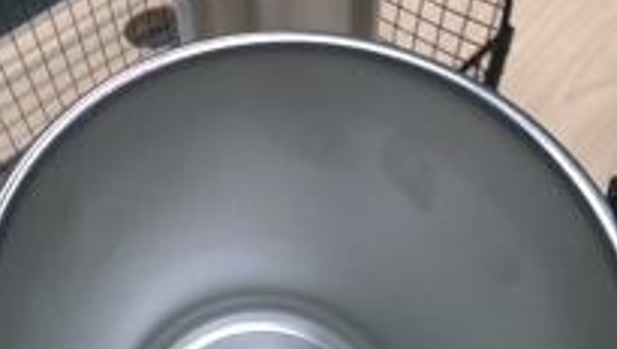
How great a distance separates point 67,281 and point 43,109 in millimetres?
353

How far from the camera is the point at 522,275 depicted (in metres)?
0.10

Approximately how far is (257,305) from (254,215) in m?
0.02

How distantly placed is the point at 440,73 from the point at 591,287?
0.04m

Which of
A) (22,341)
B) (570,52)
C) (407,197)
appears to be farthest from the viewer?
(570,52)

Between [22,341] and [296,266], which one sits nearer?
[22,341]

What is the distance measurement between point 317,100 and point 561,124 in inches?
13.23

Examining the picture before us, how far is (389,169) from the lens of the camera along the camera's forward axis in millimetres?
109

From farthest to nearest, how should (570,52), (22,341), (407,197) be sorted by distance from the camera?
(570,52) → (407,197) → (22,341)

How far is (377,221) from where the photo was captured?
0.374 feet

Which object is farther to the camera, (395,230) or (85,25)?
(85,25)

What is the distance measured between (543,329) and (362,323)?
3.4 centimetres

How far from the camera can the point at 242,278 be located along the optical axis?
12.2 cm

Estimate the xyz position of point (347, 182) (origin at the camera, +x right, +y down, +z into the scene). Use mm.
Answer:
(6, 1, 113)

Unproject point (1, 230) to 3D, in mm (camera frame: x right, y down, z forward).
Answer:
(-40, 7, 81)

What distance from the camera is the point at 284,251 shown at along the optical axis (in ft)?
0.40

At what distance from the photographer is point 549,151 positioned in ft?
0.31

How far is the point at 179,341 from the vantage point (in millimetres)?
118

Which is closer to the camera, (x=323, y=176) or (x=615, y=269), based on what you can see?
(x=615, y=269)

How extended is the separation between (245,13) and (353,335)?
5.69 inches

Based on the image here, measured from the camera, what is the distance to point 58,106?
0.42 m

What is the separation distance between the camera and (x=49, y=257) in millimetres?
91

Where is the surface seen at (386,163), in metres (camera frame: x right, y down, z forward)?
(0.012, -0.002, 0.109)
